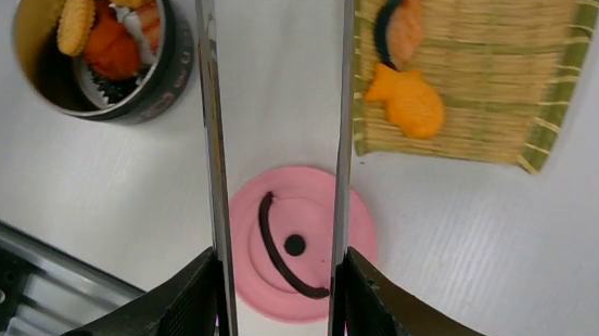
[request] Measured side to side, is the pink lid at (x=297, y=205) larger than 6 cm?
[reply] yes
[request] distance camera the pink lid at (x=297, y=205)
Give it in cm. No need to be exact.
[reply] 33
